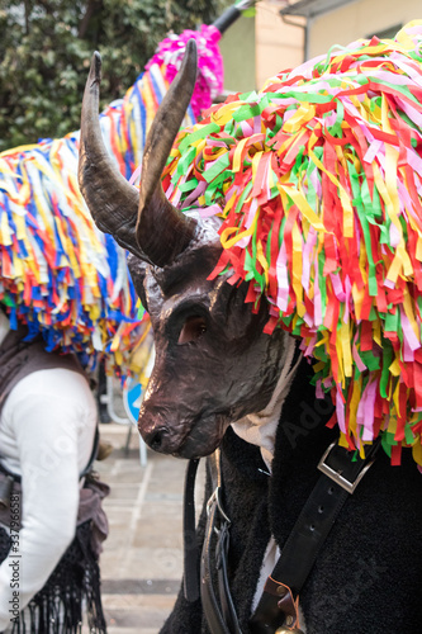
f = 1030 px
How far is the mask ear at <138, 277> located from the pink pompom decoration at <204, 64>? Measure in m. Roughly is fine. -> roughly 0.79 m
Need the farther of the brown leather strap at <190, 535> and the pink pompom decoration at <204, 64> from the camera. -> It's the pink pompom decoration.
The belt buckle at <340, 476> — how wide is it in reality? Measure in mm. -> 51 mm
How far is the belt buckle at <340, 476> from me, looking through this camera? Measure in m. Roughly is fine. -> Approximately 1.24 m.
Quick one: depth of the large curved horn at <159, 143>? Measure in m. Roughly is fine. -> I'd say 1.08 m.
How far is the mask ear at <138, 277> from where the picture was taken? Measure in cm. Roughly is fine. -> 126 cm or so.
